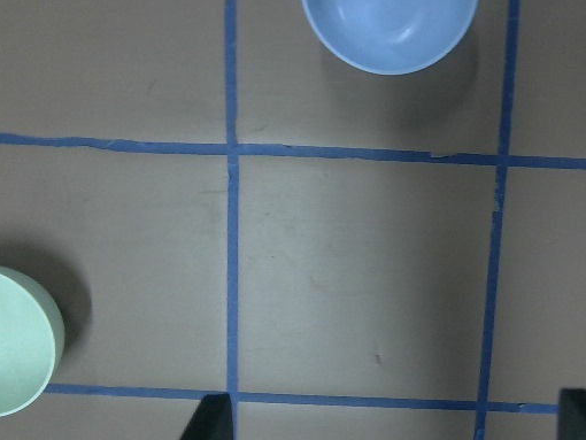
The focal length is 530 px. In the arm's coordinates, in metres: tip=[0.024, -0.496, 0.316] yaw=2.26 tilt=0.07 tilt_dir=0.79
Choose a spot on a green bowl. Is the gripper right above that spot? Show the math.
Green bowl: at (21, 324)
Spot straight below the gripper: (361, 212)
Error right in the picture ≈ -0.310 m
Error up in the picture ≈ -0.097 m
Picture right, in the arm's axes = (cos(yaw), sin(yaw)) = (cos(2.26), sin(2.26)) = (-0.636, 0.772)
Picture up, in the arm's axes = (-sin(yaw), cos(yaw)) = (-0.772, -0.636)
Move = error right × picture right + error up × picture up = -0.310 × (-0.636, 0.772) + (-0.097) × (-0.772, -0.636) = (0.272, -0.178) m
New position = tip + move = (0.024, -0.496) + (0.272, -0.178) = (0.296, -0.674) m
Distance to move = √(0.272² + (-0.178)²) = 0.325 m
Lined up (within 0.02 m)? 0.325 ≥ 0.02, so no
